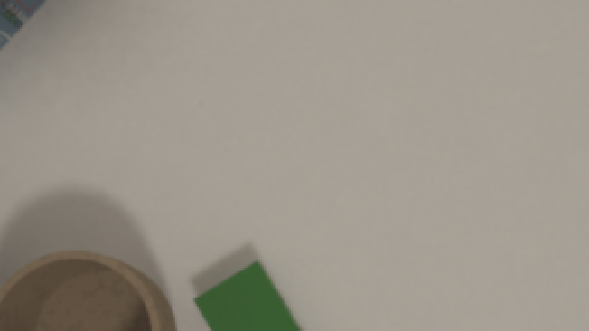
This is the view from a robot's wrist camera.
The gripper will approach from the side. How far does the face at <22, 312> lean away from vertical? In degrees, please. 3
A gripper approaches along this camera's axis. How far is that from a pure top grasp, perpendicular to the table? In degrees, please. 11
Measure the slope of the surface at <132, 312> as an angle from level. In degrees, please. 0
